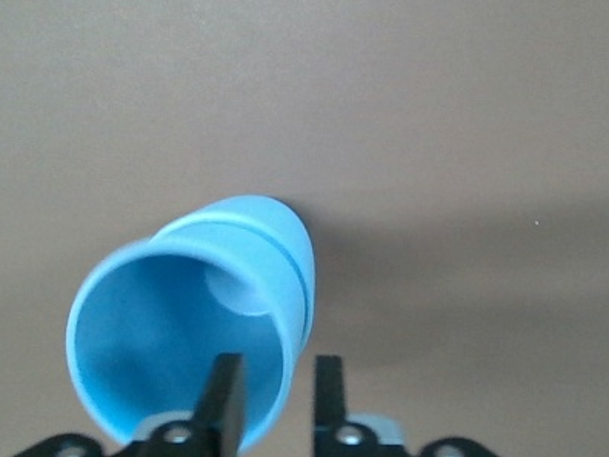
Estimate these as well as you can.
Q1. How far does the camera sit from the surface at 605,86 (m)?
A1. 0.318 meters

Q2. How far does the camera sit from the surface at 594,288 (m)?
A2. 0.342 meters

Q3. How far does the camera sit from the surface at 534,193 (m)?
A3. 0.333 meters

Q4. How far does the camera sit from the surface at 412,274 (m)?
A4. 0.349 meters

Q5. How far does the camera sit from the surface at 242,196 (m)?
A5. 0.342 meters

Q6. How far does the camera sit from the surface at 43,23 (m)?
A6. 0.337 meters

